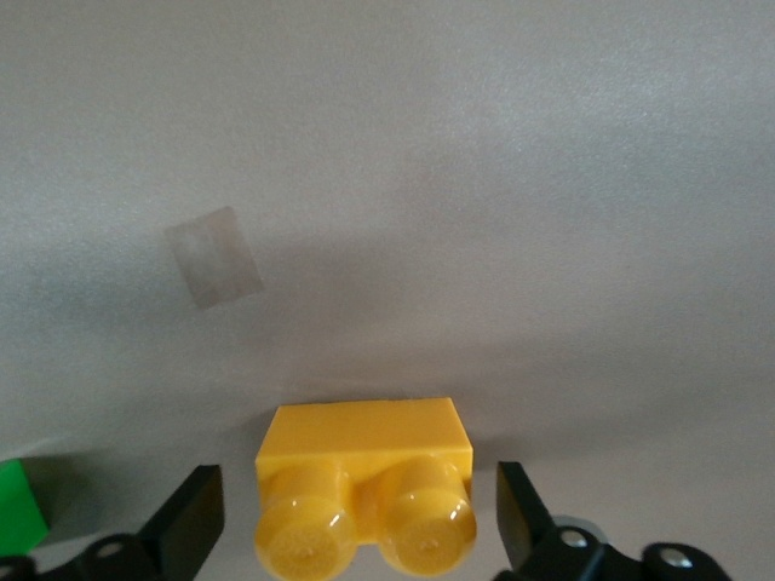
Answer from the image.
Pushing it away from the image centre, which direction does the green brick located at [22, 525] go: left or right?
left
Would the left-right distance between the yellow block located at [354, 472] and the green brick located at [22, 525] start shrinking if the yellow block located at [354, 472] rolled toward the right of the picture?
no
